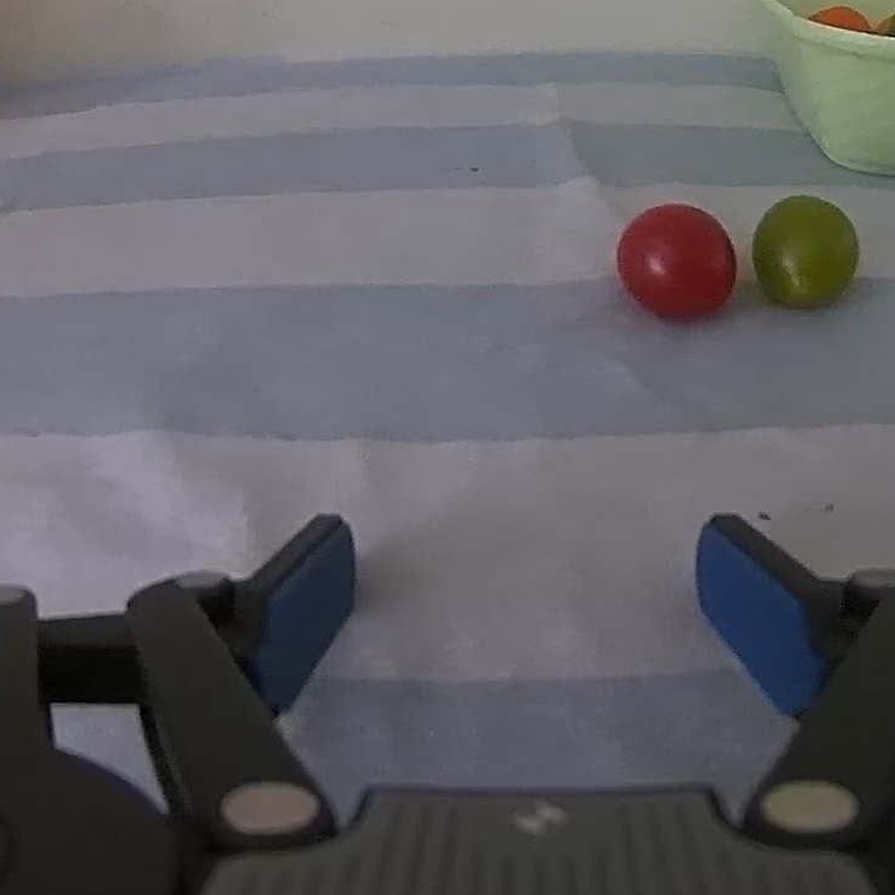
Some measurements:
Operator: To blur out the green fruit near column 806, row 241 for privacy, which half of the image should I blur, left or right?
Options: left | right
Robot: right
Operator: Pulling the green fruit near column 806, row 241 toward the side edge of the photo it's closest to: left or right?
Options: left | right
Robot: right
